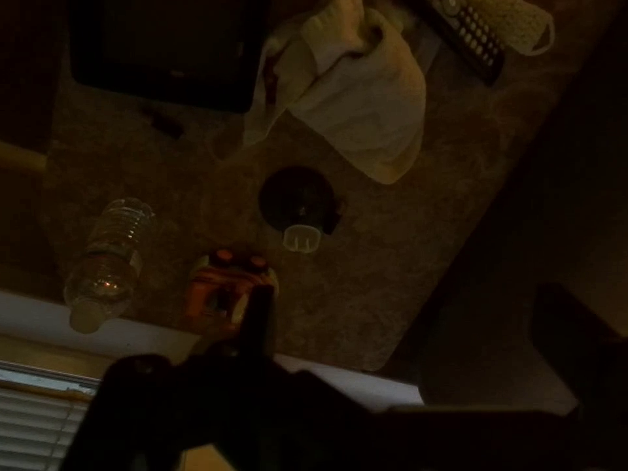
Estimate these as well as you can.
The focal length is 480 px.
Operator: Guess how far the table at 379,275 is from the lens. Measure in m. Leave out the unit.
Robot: 0.680
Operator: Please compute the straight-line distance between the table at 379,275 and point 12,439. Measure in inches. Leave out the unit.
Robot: 20.6
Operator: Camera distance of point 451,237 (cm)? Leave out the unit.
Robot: 66.0
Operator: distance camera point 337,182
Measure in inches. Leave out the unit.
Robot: 23.6
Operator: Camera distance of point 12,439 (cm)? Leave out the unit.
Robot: 61.2
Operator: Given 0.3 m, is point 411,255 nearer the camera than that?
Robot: no
